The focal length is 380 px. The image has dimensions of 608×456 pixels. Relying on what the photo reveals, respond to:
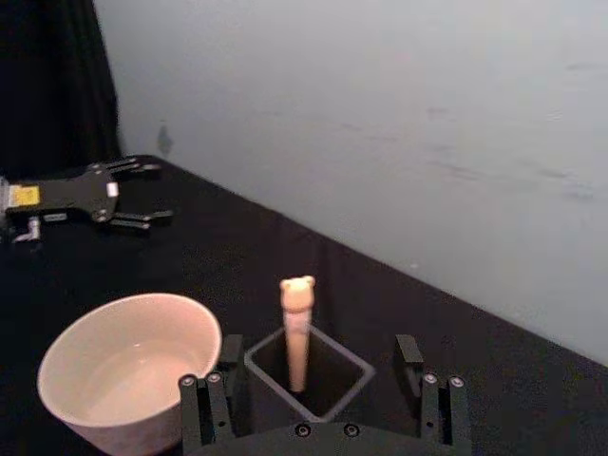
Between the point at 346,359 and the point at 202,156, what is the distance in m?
0.631

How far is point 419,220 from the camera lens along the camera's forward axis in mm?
483

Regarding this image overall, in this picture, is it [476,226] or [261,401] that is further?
[476,226]

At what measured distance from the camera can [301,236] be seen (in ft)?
1.936

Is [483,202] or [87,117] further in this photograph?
[87,117]

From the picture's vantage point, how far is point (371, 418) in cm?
32.8

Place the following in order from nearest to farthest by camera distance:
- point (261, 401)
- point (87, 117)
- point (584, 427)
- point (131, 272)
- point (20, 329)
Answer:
point (261, 401), point (584, 427), point (20, 329), point (131, 272), point (87, 117)

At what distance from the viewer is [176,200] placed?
2.266 feet

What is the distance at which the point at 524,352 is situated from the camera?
393mm

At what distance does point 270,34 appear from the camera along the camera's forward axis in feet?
1.777

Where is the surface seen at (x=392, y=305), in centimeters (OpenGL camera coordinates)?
(11.1, -9.4, -45.3)

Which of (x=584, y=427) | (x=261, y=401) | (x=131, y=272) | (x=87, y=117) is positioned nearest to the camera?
(x=261, y=401)

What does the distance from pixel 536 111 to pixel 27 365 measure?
0.550 metres

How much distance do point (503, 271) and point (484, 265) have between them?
0.020 metres

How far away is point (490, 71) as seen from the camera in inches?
14.61

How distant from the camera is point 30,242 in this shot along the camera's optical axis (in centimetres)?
35.9

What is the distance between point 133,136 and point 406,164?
751 millimetres

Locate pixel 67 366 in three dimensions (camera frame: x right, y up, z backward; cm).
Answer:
(-18.8, -11.1, -29.9)

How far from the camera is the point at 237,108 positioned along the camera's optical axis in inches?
25.38

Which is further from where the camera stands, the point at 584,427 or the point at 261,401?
the point at 584,427

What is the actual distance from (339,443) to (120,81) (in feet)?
3.272

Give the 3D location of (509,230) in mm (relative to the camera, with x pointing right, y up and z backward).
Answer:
(230, -2, -411)

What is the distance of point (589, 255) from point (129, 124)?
3.153 ft
